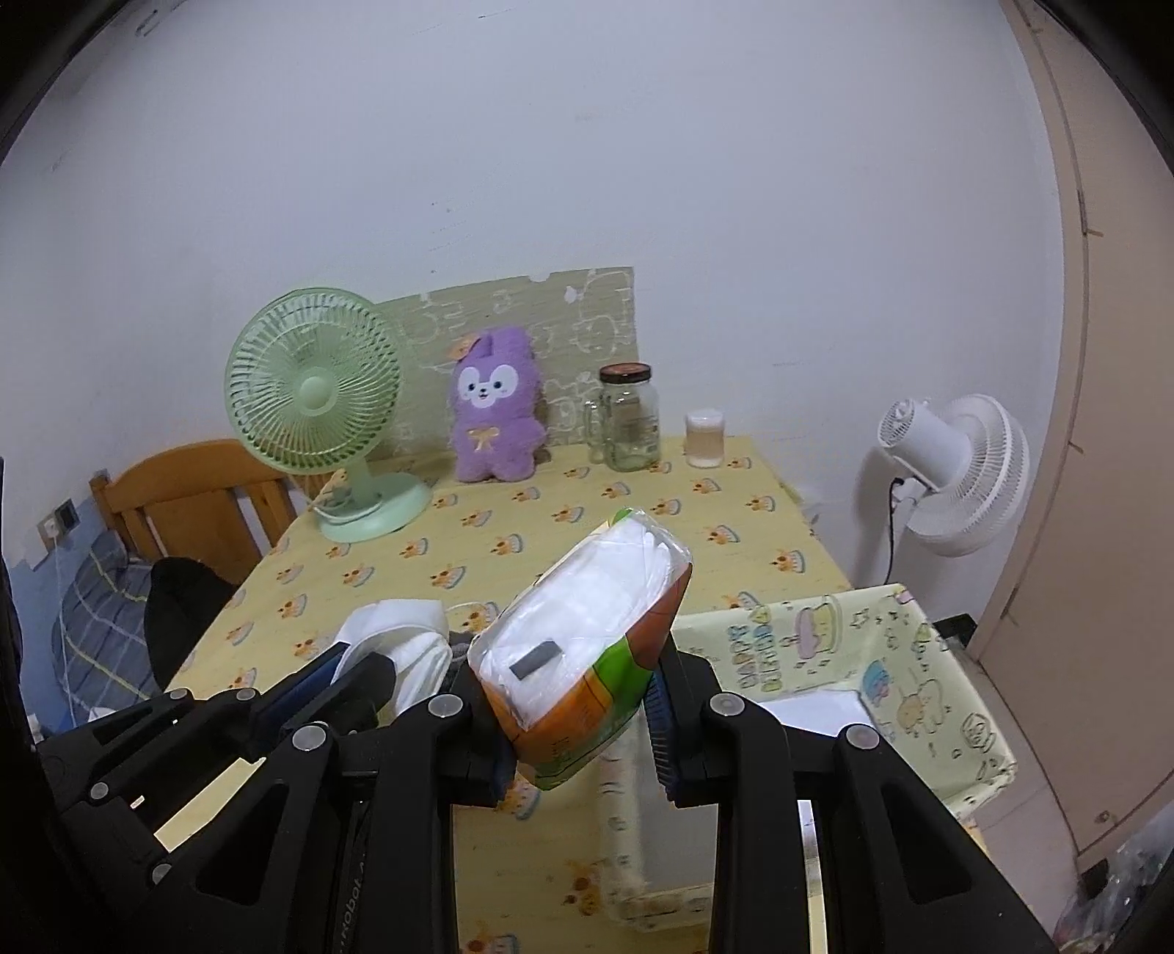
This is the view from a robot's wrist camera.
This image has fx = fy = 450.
Which sideways nudge to the green desk fan is the risky one with the purple plush nearby, right or left from the camera's view? -> Right.
To correct an aim that landed on the purple plush when the green desk fan was the target, which way in the image should it move, left or right? -> Left.
